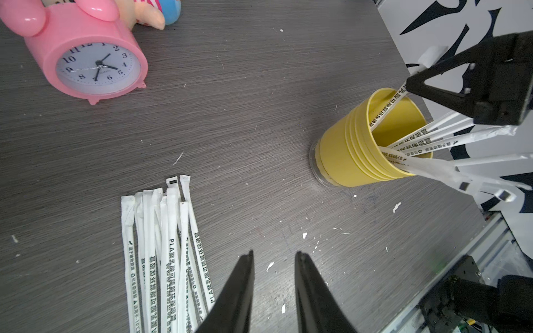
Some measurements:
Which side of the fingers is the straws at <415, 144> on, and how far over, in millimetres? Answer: 200 to the right
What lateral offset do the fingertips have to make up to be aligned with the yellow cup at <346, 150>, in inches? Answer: 4.1 to the right
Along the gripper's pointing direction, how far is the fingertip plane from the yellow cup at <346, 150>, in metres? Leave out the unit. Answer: 0.174
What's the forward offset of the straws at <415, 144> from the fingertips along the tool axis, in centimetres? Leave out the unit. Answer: 17.8
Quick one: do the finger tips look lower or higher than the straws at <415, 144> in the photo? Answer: lower
